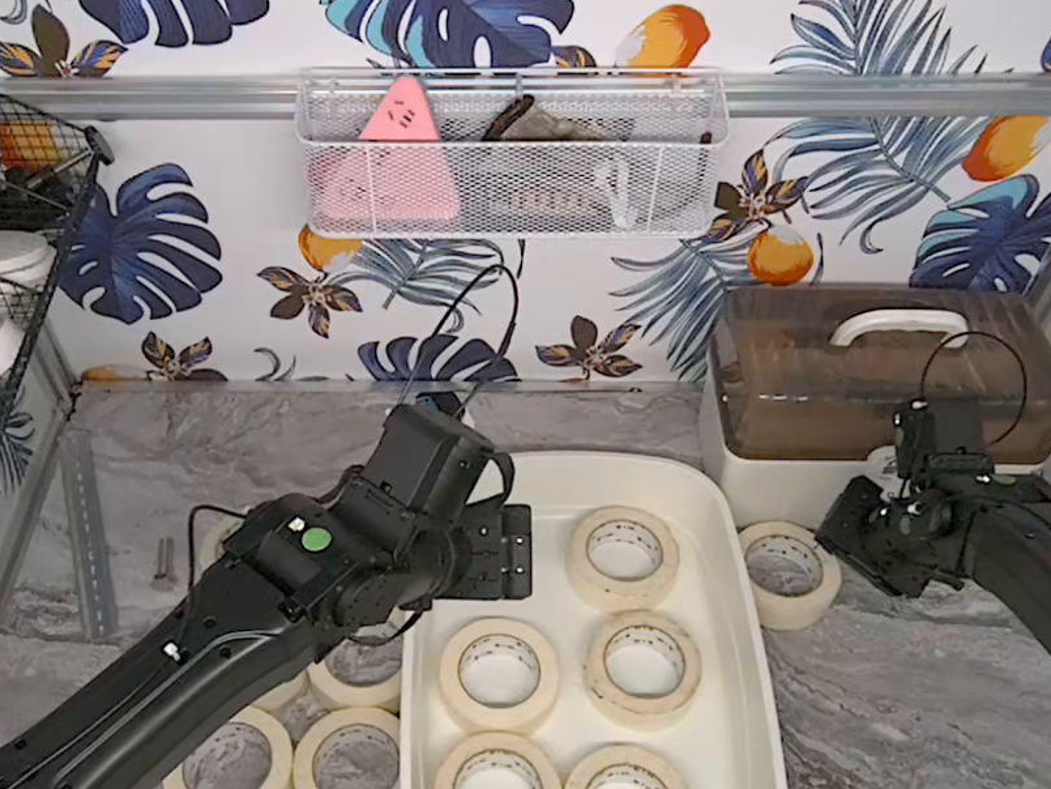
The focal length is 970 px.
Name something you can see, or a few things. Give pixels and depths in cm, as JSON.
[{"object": "cream tape roll", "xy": [498, 673], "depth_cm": 97.3}, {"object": "cream tape roll", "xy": [643, 669], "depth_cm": 97.5}, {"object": "perforated metal DIN rail", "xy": [78, 455], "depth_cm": 117.7}, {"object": "pink triangle in basket", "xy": [398, 173], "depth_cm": 89.9}]
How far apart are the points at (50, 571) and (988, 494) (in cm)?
91.5
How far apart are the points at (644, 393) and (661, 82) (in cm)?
40.2
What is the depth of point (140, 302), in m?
1.174
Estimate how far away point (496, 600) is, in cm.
67.8
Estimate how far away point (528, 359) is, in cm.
123.0
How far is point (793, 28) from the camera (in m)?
0.917
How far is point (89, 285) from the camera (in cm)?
115.2
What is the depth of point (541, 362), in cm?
123.4
